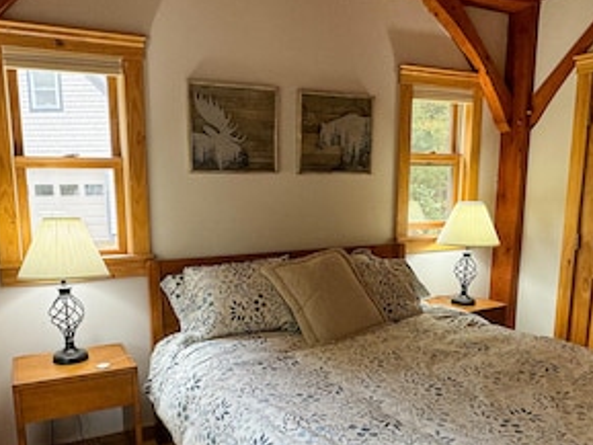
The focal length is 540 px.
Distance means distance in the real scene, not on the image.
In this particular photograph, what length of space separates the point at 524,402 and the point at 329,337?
0.89m

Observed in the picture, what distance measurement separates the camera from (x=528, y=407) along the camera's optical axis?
1668 mm

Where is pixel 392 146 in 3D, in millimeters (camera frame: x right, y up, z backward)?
(563, 431, -3379)

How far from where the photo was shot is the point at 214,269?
8.54ft

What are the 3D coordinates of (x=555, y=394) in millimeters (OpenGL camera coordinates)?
(838, -574, -1772)

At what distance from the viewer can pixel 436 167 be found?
3658 mm

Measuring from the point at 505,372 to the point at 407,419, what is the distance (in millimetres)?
613

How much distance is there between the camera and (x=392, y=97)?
3.34 metres

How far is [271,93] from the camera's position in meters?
2.94

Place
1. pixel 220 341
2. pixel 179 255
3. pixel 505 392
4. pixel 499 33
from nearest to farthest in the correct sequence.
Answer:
pixel 505 392 < pixel 220 341 < pixel 179 255 < pixel 499 33

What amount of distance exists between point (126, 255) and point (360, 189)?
1415 millimetres

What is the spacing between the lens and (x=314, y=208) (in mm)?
3132

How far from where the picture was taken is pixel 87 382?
2.19 m

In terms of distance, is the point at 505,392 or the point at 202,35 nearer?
the point at 505,392

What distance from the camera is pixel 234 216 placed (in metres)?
2.89

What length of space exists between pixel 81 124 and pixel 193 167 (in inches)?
22.1

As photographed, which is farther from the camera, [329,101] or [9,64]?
[329,101]

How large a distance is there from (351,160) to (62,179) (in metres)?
1.58

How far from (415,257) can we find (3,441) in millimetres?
2571

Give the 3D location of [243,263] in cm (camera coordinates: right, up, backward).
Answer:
(-28, -22, -272)

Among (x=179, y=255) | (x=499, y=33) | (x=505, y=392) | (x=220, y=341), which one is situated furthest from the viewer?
(x=499, y=33)

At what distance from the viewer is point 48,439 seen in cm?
244
